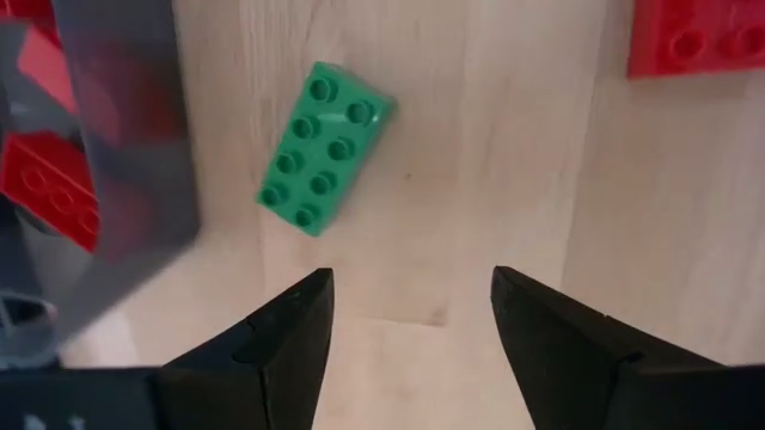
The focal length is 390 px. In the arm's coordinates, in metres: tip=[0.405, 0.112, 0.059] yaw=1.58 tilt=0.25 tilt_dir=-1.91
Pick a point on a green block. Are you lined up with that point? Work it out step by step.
Green block: at (341, 112)
Where the gripper would land: (443, 227)
Error right in the image ≈ -0.037 m
Error up in the image ≈ 0.048 m
Image right, in the arm's axes = (cos(yaw), sin(yaw)) = (cos(1.58), sin(1.58)) = (-0.009, 1.000)
Image up, in the arm's axes = (-sin(yaw), cos(yaw)) = (-1.000, -0.009)
Move = error right × image right + error up × image up = -0.037 × (-0.009, 1.000) + 0.048 × (-1.000, -0.009) = (-0.048, -0.037) m
Goal = tip + move = (0.405, 0.112) + (-0.048, -0.037) = (0.357, 0.075) m
Length of the move = √((-0.048)² + (-0.037)²) = 0.061 m
Lined up (within 0.02 m)? 0.061 ≥ 0.02, so no
